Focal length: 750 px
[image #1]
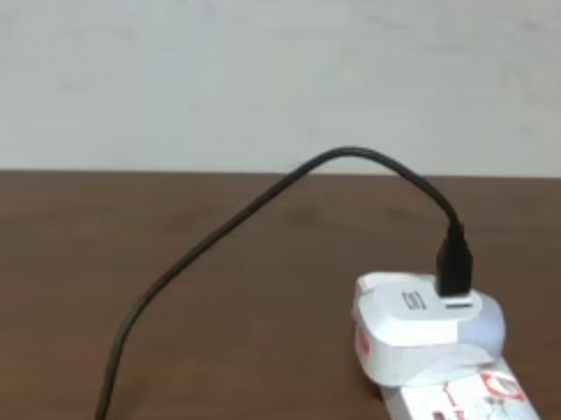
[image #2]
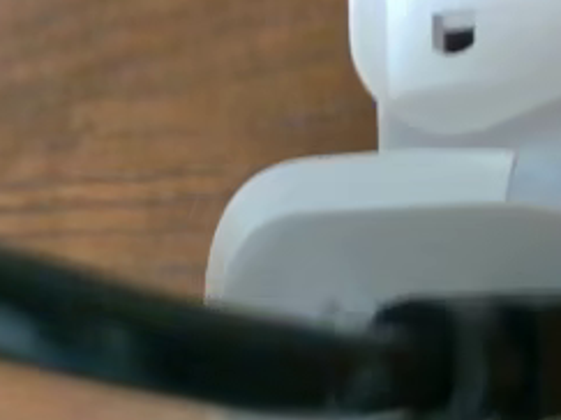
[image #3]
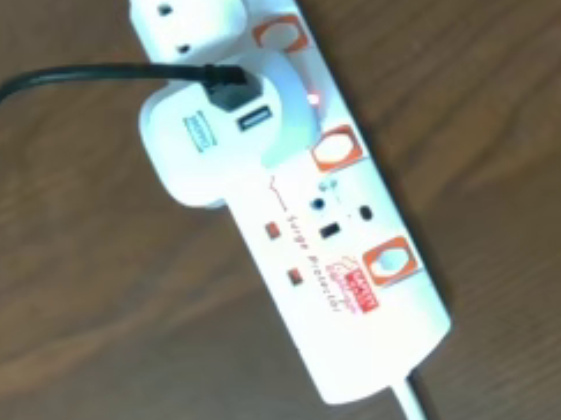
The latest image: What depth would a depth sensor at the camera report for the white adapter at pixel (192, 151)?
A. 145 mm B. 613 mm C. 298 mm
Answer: C
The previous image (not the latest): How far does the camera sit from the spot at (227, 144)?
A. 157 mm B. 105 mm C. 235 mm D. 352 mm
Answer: A
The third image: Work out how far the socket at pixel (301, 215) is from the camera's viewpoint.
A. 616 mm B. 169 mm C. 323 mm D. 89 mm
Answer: C
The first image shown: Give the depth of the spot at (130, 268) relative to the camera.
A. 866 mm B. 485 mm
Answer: B
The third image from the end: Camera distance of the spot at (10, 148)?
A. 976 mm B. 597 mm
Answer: B
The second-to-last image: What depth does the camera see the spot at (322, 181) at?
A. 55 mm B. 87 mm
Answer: B
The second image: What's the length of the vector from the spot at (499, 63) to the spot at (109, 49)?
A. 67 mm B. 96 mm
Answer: B
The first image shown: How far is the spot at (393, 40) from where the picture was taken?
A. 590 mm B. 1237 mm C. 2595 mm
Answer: A
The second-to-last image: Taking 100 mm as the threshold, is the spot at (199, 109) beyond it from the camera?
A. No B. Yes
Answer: B
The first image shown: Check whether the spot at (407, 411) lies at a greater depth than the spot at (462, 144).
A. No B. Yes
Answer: A
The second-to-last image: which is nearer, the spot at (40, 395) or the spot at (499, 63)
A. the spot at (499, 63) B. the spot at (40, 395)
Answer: A
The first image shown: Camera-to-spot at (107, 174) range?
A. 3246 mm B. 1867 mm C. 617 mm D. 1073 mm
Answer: C
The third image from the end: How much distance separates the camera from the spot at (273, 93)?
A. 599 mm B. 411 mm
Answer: A
